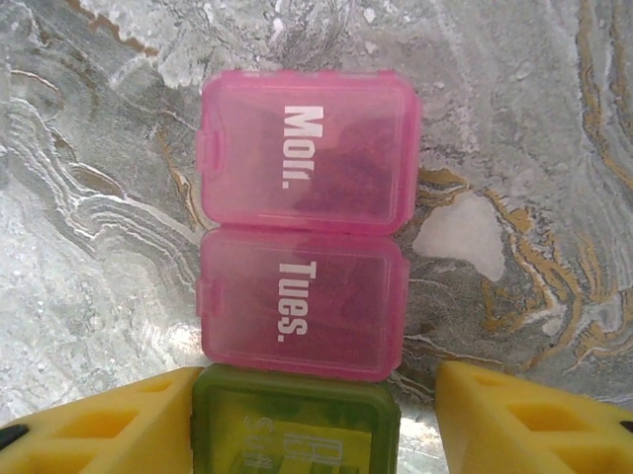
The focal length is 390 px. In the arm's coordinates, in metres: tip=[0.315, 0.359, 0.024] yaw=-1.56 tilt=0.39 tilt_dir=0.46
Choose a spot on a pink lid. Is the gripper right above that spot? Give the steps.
Pink lid: pixel (293, 301)
Going straight down, the gripper lands at: (322, 383)
Offset right in the image ≈ -0.002 m
Offset up in the image ≈ 0.025 m
Image right, in the arm's axes = (cos(yaw), sin(yaw)) = (cos(-1.56), sin(-1.56)) = (0.011, -1.000)
Image up, in the arm's axes = (-sin(yaw), cos(yaw)) = (1.000, 0.011)
Move = offset right × image right + offset up × image up = -0.002 × (0.011, -1.000) + 0.025 × (1.000, 0.011) = (0.025, 0.002) m
Goal = tip + move = (0.315, 0.359) + (0.025, 0.002) = (0.340, 0.361) m
Length of the move = √(0.025² + 0.002²) = 0.025 m
Lined up (within 0.02 m)? 0.025 ≥ 0.02, so no
